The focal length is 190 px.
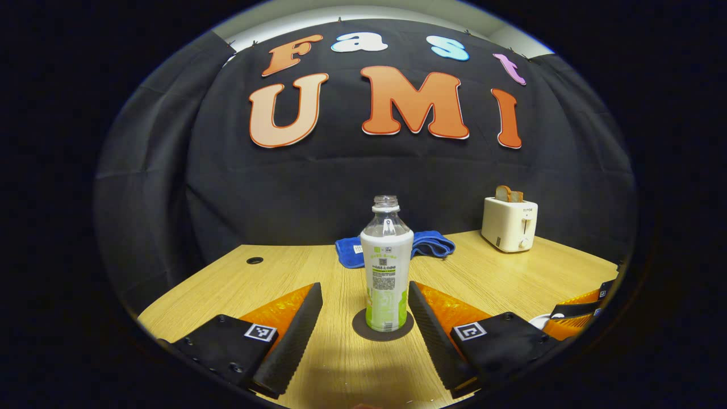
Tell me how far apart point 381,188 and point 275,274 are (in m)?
0.42

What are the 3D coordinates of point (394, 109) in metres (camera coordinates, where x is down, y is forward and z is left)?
(-0.359, 0.504, -0.101)

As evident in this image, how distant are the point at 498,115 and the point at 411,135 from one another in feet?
1.41

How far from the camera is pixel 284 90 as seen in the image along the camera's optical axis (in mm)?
482

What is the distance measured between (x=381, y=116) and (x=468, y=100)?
368 millimetres

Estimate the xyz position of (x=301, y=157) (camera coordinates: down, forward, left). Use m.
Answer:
(-0.183, 0.541, 0.199)

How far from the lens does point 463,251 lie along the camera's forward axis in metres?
0.46

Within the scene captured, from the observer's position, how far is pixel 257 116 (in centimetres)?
49.9

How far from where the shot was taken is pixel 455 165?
55.7cm

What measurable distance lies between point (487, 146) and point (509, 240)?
1.277ft

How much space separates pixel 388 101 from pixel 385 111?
0.04m

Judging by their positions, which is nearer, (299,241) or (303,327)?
(303,327)

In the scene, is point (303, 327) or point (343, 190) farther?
point (343, 190)

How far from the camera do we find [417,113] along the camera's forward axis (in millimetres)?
510

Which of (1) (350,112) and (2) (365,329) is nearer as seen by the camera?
(2) (365,329)

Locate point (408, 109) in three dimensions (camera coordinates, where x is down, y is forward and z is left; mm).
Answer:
(-364, 504, -147)

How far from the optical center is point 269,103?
489mm

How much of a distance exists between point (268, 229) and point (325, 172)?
31.6 centimetres

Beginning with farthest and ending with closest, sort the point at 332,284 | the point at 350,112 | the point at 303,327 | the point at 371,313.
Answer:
the point at 350,112
the point at 332,284
the point at 371,313
the point at 303,327

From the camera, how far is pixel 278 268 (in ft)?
1.39

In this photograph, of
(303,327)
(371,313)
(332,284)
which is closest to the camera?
(303,327)

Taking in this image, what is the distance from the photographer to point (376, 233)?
194 millimetres

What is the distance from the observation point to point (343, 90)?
1.597ft
